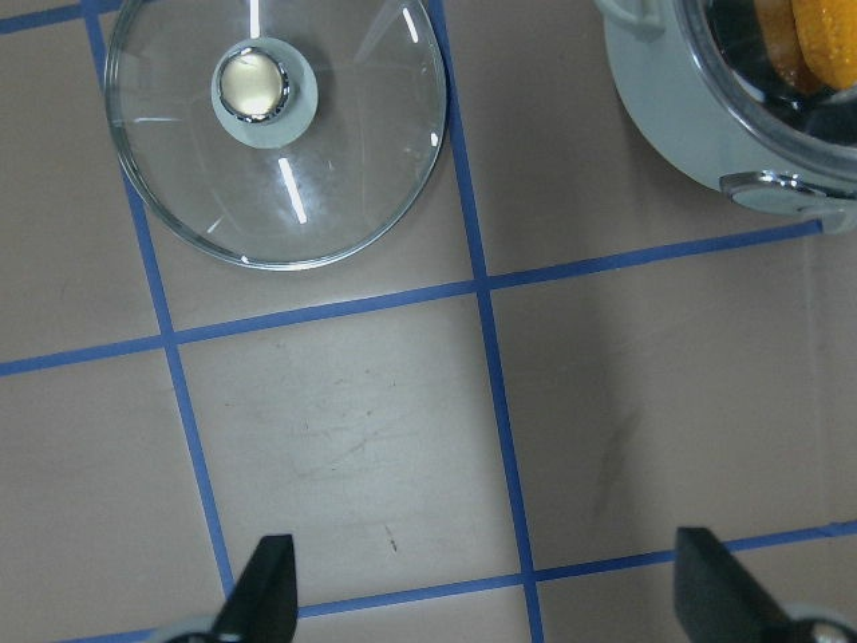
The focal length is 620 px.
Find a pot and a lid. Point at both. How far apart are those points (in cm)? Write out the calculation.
Pot: pixel (763, 134), depth ≈ 31.1 cm
Lid: pixel (277, 123), depth ≈ 39.9 cm
Gap in the image plane ≈ 26.9 cm
Depth gap = 39.9 - 31.1 = 8.8 cm
Distance = sqrt(gap in the image plane^2 + depth gap^2) = sqrt(26.9^2 + 8.8^2) = 28.3 cm
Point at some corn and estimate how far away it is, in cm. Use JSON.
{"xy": [825, 23], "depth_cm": 35.2}
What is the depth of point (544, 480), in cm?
48.3
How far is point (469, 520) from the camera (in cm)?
48.9
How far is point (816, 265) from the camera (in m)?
0.451
